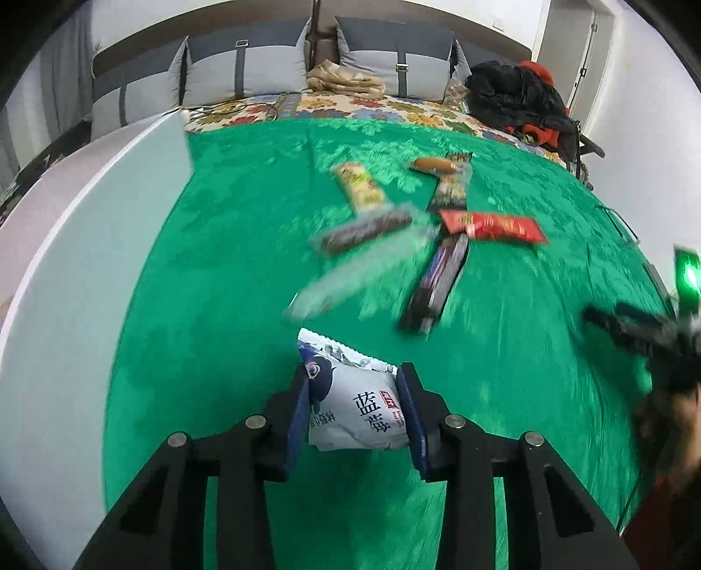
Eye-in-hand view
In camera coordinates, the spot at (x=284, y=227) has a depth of 239 mm.
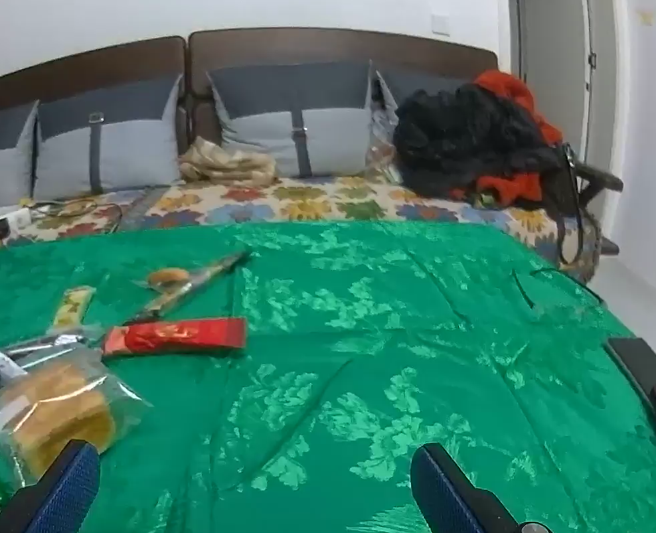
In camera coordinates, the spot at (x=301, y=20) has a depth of 1444 mm.
